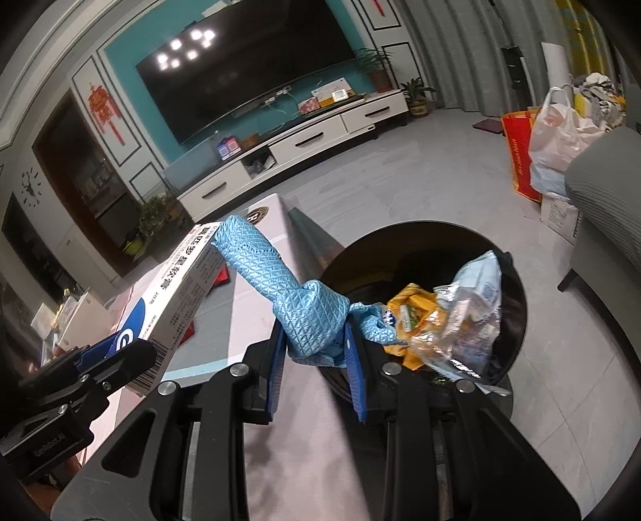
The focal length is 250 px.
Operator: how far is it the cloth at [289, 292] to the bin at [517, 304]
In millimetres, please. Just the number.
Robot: 207
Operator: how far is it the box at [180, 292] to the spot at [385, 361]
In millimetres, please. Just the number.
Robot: 125
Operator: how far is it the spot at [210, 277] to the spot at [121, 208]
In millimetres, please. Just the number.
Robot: 3688
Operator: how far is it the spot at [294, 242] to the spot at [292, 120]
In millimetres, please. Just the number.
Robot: 1793
